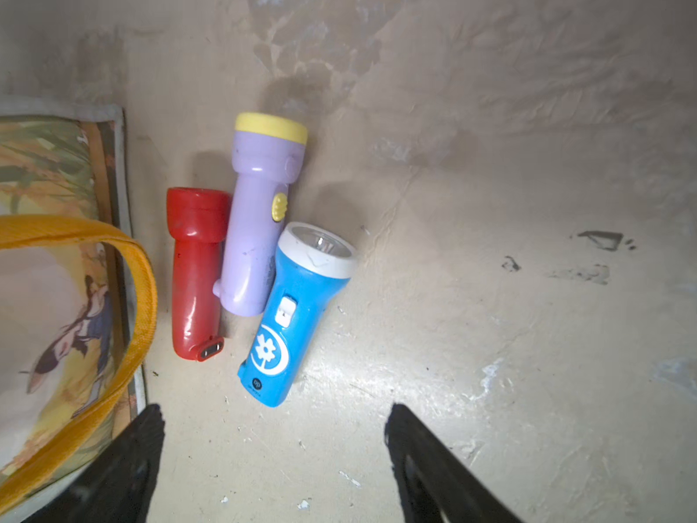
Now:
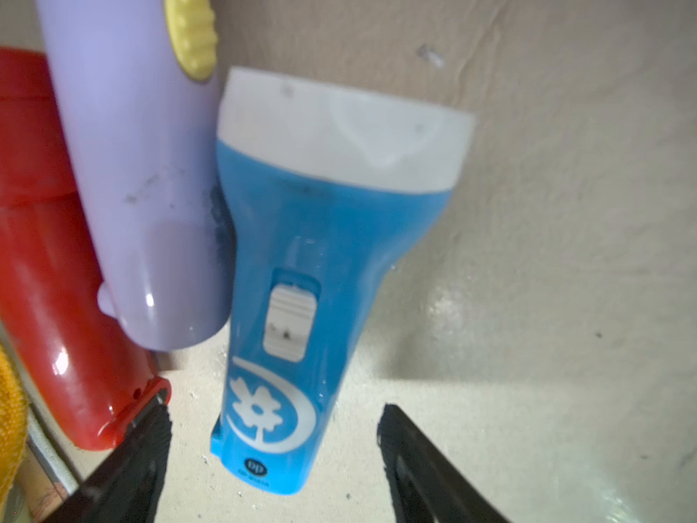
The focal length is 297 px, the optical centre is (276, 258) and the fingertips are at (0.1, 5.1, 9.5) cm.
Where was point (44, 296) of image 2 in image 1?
[196, 278]
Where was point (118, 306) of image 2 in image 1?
[224, 289]
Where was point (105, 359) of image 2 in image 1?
[206, 315]
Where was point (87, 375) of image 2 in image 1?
[197, 317]
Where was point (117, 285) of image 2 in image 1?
[227, 281]
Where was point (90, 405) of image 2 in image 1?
[193, 332]
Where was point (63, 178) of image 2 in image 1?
[217, 238]
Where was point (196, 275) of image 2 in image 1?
[257, 286]
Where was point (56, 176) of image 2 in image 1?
[215, 236]
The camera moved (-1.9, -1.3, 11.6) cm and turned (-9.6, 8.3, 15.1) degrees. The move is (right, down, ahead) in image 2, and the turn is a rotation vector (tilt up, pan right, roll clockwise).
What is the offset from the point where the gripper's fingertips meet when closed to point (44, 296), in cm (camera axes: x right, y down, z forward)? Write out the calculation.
In image 1: (196, 278)
Lens distortion: small
With the camera's turn undone = (196, 278) rotated by (9.6, -8.3, -15.1) degrees = (150, 255)
Parallax in x = 150 - 44 = 106 px
Pixels from centre = 150 - 276 = -126 px
Depth = (focal length * move right - pixels from centre * move ahead) / parallax = (297 * (-1.9) - (-126) * 11.6) / 106 = (-564.3 - (-1461.6)) / 106 = 897.3 / 106 = 8.5 cm
Right of the camera = (x - centre x) * depth / focal length = (44 - 276) * 8.5 / 297 = -6.6 cm
Down from the camera = (y - centre y) * depth / focal length = (296 - 258) * 8.5 / 297 = 1.1 cm
Offset = (right, down, depth) - fingertips = (-6.6, 1.1, 8.5) - (0.1, 5.1, 9.5) = (-6.7, -4.0, -1.0) cm
Between the fingers? no
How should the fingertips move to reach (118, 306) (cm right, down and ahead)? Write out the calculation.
In image 1: (224, 289)
Lens distortion: small
With the camera's turn undone = (224, 289) rotated by (9.6, -8.3, -15.1) degrees = (183, 258)
Parallax in x = 183 - 118 = 65 px
Pixels from centre = 183 - 276 = -93 px
Depth = (focal length * move right - pixels from centre * move ahead) / parallax = (297 * (-1.9) - (-93) * 11.6) / 65 = (-564.3 - (-1078.8)) / 65 = 514.5 / 65 = 7.9 cm
Right of the camera = (x - centre x) * depth / focal length = (118 - 276) * 7.9 / 297 = -4.2 cm
Down from the camera = (y - centre y) * depth / focal length = (306 - 258) * 7.9 / 297 = 1.3 cm
Offset = (right, down, depth) - fingertips = (-4.2, 1.3, 7.9) - (0.1, 5.1, 9.5) = (-4.3, -3.8, -1.6) cm
Between the fingers? no
